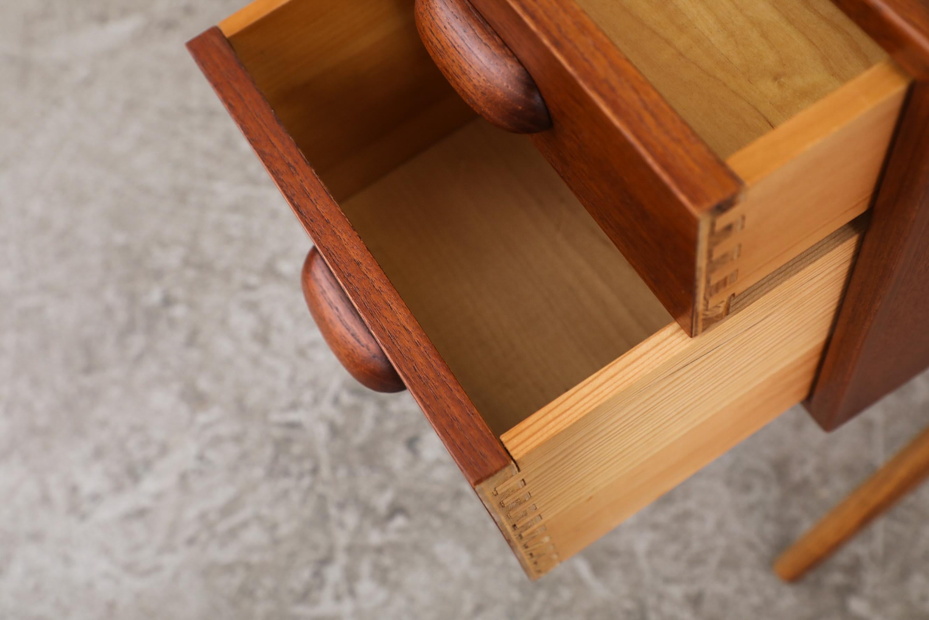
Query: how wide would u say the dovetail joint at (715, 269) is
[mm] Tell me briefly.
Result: The real-world width of the dovetail joint at (715, 269) is close to 18 millimeters.
